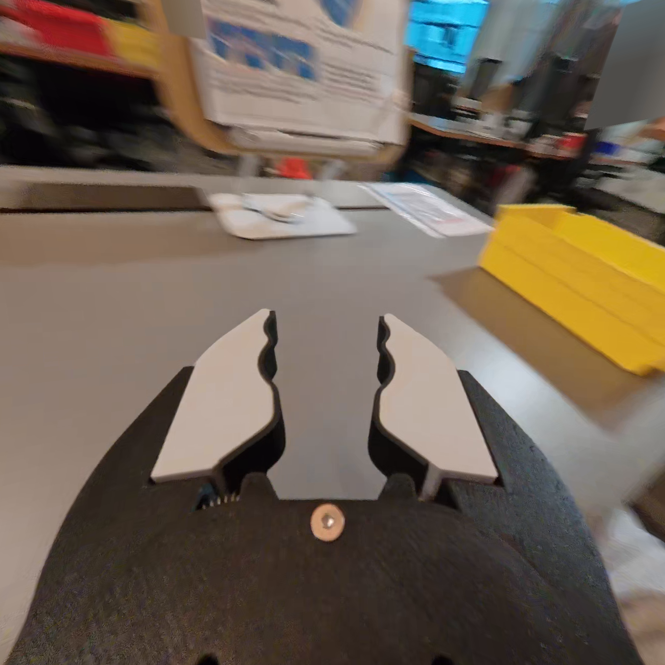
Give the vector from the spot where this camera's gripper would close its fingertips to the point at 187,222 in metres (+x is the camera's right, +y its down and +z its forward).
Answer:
(-0.227, -0.163, 0.295)

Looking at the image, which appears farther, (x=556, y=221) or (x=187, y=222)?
(x=556, y=221)

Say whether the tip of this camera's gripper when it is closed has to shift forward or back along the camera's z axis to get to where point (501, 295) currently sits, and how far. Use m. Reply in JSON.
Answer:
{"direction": "forward", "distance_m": 0.313}

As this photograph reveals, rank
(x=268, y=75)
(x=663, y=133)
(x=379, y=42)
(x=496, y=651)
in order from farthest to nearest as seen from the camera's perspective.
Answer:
1. (x=663, y=133)
2. (x=379, y=42)
3. (x=268, y=75)
4. (x=496, y=651)

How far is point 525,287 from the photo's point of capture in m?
0.45

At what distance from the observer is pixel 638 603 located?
229mm

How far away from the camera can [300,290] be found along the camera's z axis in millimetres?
369

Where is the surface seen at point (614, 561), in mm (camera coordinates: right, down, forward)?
(263, 213, 260)

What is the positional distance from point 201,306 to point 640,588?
0.50 m

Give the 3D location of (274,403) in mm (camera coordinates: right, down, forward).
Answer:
(-16, 20, 78)

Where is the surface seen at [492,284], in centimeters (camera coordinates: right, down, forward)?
(27.4, -8.3, 47.8)

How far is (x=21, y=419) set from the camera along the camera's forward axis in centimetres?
20.0

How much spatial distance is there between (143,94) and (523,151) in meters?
3.00

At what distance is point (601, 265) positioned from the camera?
35.7 cm

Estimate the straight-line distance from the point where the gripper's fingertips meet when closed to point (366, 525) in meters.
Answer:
0.10

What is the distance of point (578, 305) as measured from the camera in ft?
1.29

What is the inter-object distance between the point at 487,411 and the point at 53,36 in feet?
6.14

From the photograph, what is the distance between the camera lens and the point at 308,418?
0.24 meters

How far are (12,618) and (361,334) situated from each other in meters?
0.31

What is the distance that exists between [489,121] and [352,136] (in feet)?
10.58

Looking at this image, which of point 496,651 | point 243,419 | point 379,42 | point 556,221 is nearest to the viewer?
point 496,651

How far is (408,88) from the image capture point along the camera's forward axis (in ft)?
10.77

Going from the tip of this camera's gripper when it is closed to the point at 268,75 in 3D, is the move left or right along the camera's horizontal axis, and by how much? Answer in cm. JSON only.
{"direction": "left", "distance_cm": 7.3}

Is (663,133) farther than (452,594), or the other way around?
(663,133)

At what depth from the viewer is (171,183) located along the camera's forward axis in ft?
1.74

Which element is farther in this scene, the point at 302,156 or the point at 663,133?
the point at 663,133

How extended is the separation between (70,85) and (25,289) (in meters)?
1.76
